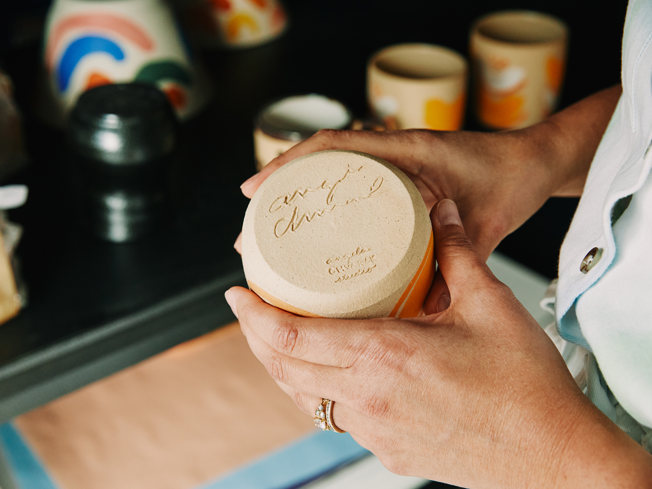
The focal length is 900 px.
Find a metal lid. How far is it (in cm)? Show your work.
Pixel: (123, 124)
Opposite edges: (68, 126), (175, 124)
Apparent size = sqrt((175 - 68)^2 + (126 - 124)^2) = 107 px
Physical size ≈ 6.7 cm
Distance = focal length * physical size / apparent size = 900 * 6.7 / 107 = 56.4 cm
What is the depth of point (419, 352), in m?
0.39
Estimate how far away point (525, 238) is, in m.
0.95
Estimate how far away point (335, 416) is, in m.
0.42
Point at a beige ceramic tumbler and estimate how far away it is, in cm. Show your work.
Pixel: (517, 67)
Opposite edges: (506, 128), (527, 11)
Apparent size = sqrt((527 - 506)^2 + (128 - 11)^2) = 119 px
Physical size ≈ 9.5 cm
Distance = focal length * physical size / apparent size = 900 * 9.5 / 119 = 71.8 cm
